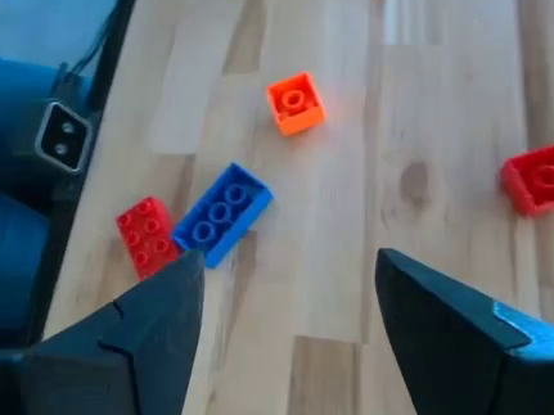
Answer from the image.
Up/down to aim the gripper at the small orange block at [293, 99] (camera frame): up
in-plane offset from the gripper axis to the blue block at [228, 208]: 29 mm to the left and 47 mm down
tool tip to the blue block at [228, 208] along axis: 152 mm
